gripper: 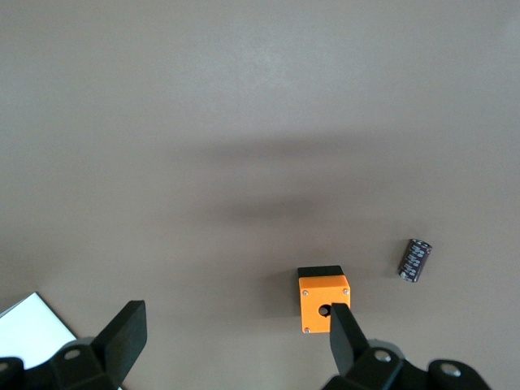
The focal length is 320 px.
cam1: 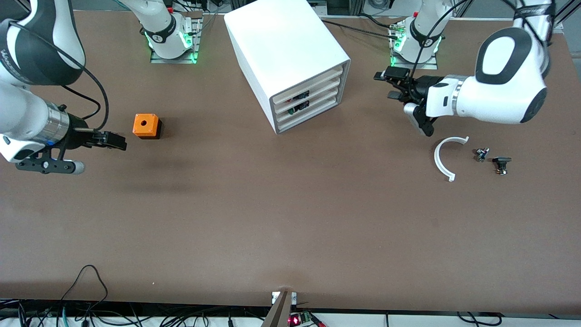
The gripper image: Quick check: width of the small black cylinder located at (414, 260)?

Approximately 3.5 centimetres.

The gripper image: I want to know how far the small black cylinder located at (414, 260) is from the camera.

Approximately 48.0 centimetres.

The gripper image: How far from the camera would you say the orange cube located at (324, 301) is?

Approximately 46.0 centimetres.

